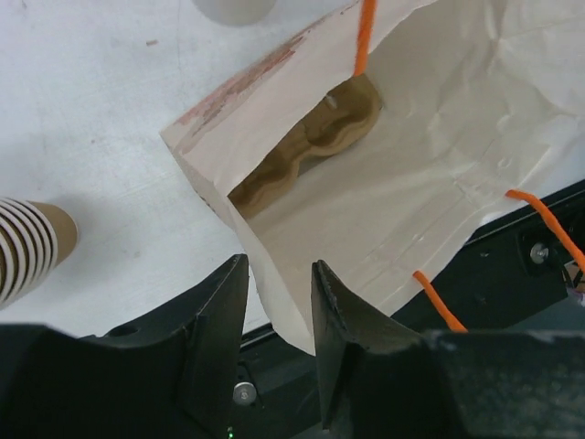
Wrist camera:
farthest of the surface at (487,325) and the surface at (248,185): the surface at (487,325)
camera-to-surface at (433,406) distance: 3.1 cm
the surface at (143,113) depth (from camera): 39.0 cm
